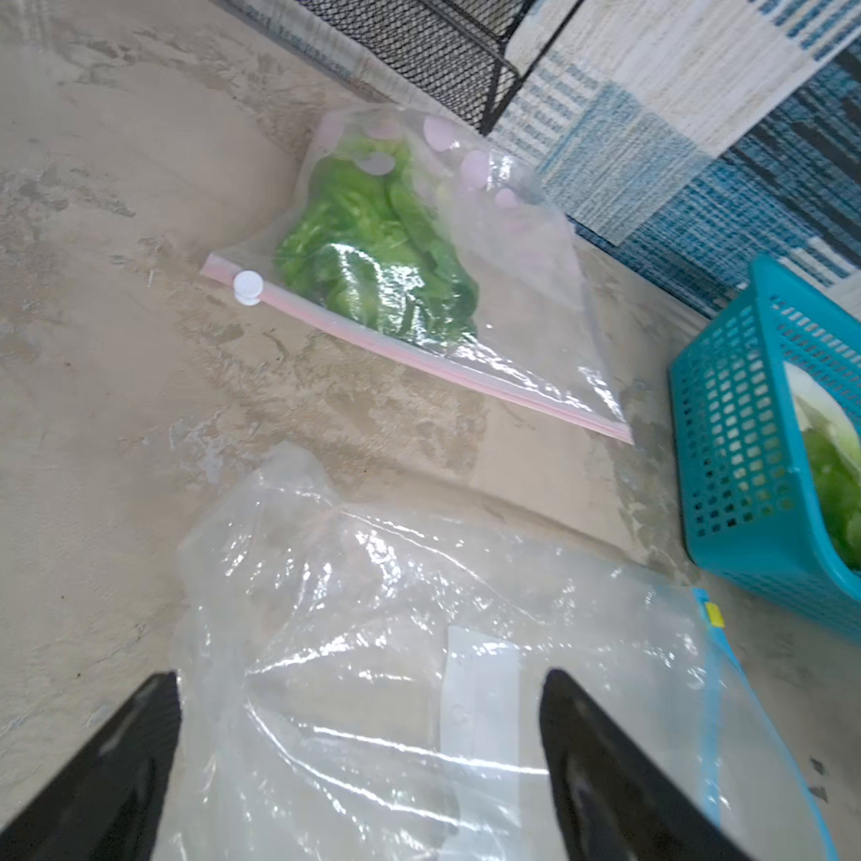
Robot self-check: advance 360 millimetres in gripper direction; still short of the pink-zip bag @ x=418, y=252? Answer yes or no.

no

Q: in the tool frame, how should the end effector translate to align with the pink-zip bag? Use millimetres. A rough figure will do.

right 32 millimetres / up 44 millimetres

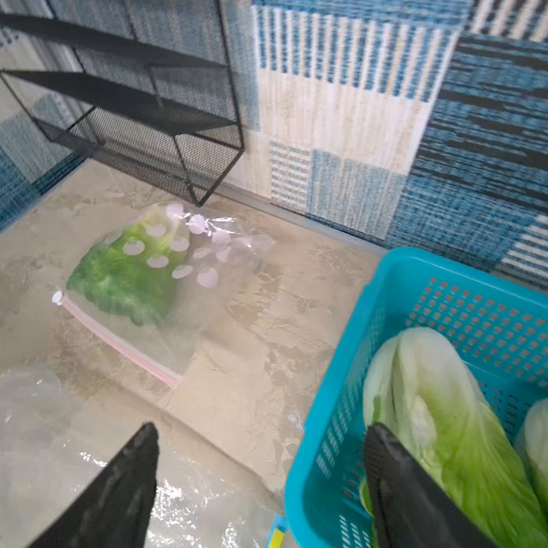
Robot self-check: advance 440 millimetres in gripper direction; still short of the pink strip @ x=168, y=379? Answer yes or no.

no

